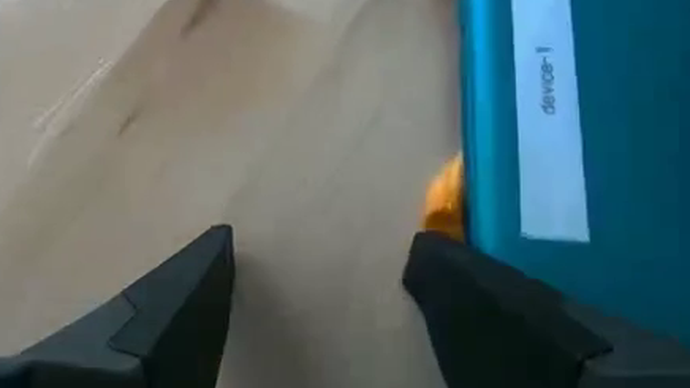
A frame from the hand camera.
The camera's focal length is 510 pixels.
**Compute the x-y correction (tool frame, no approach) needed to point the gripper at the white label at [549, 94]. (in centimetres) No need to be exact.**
4 cm right / 3 cm up

